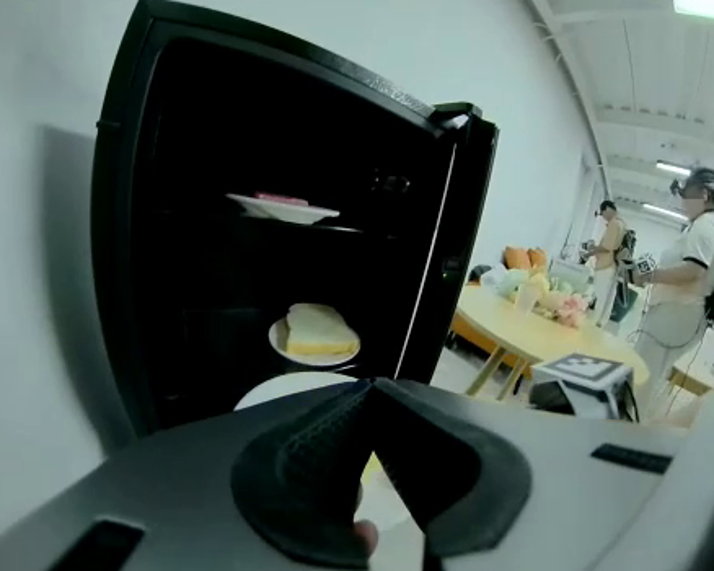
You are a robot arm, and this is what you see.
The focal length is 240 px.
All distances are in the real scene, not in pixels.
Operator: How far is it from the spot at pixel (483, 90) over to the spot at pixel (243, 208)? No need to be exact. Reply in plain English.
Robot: Taking depth into account, the spot at pixel (483, 90) and the spot at pixel (243, 208) are 1.56 m apart.
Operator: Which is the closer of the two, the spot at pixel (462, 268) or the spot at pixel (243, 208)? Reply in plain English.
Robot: Of the spot at pixel (462, 268) and the spot at pixel (243, 208), the shallower in depth is the spot at pixel (243, 208).
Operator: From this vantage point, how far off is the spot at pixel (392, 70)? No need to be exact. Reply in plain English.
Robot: Measured from the camera, the spot at pixel (392, 70) is 0.77 m away.
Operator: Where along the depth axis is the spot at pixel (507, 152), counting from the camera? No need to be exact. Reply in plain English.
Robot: The spot at pixel (507, 152) has a depth from the camera of 1.39 m.
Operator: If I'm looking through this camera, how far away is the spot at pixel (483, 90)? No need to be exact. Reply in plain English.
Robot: The z-distance from the camera to the spot at pixel (483, 90) is 1.06 m.
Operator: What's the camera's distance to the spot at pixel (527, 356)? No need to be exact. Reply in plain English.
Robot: The spot at pixel (527, 356) has a depth from the camera of 0.41 m.
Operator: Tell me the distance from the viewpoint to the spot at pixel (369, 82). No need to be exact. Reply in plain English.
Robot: The spot at pixel (369, 82) appears at a camera distance of 0.20 m.
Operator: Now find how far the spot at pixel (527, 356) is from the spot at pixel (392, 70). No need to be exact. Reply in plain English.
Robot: A string stretched from the spot at pixel (392, 70) to the spot at pixel (527, 356) would measure 1.08 m.
